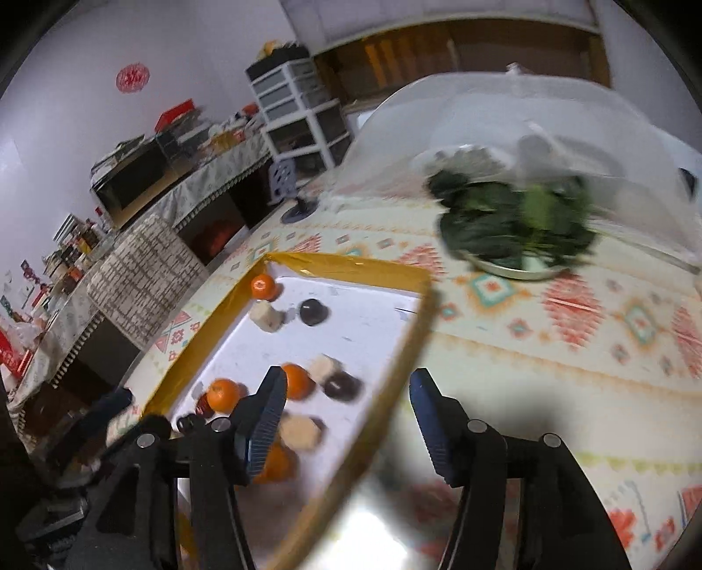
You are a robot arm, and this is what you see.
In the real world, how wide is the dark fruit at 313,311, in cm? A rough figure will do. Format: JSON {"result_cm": 3}
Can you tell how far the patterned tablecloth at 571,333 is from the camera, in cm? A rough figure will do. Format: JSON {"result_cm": 18}
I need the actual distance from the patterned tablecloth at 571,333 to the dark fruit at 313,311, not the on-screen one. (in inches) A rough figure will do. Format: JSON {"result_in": 10}
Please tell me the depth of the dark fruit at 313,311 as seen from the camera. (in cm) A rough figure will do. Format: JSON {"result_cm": 28}
